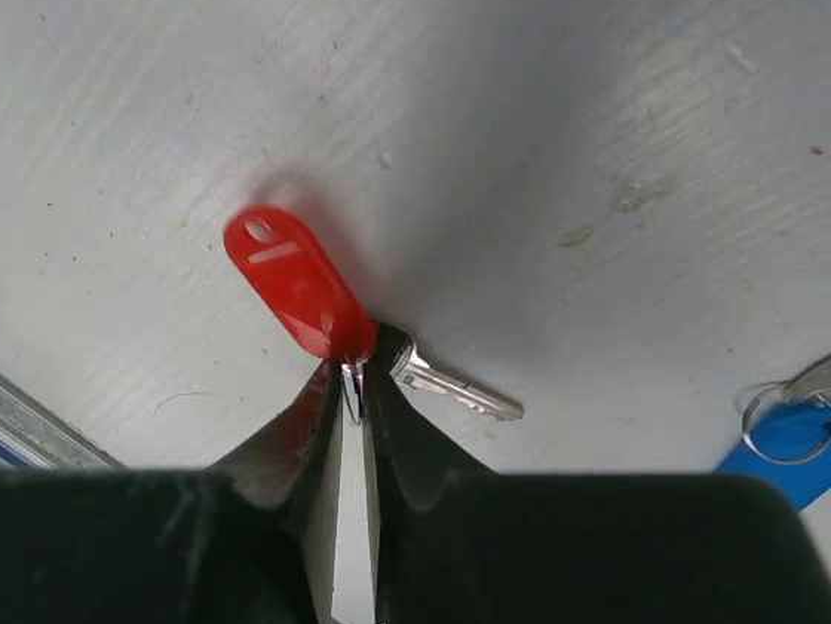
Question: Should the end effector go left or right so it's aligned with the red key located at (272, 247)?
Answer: left

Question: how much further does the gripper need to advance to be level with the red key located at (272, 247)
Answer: 0.011 metres

